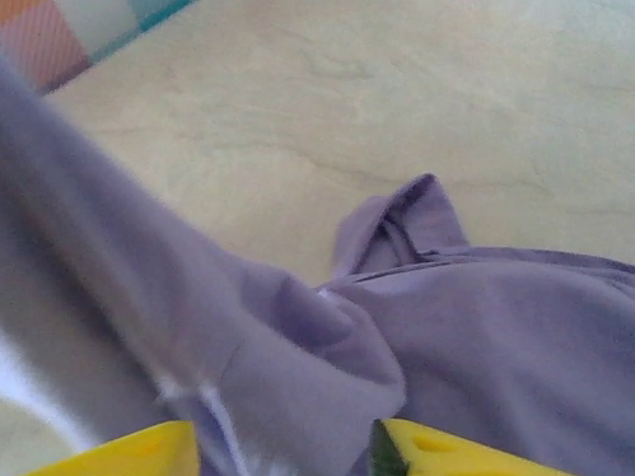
What distance separates the surface at <519, 414> from the camera?
Answer:
20.7cm.
What is the range offset of the surface at <355, 98> behind the surface at <339, 187>?
Answer:
6.6cm.
Report the depth value at the surface at <265, 43>.
Answer:
57.0cm.
Can you measure the surface at <480, 369> to the surface at <421, 265>?
Answer:
9.7cm.
How far does the camera sit from the surface at <480, 369>?
Answer:
22.1cm.
When you look at this photo, can you tell me which of the two, the surface at <421, 265> or the surface at <196, 49>, is positioned farther away from the camera that took it?
Answer:
The surface at <196, 49>.
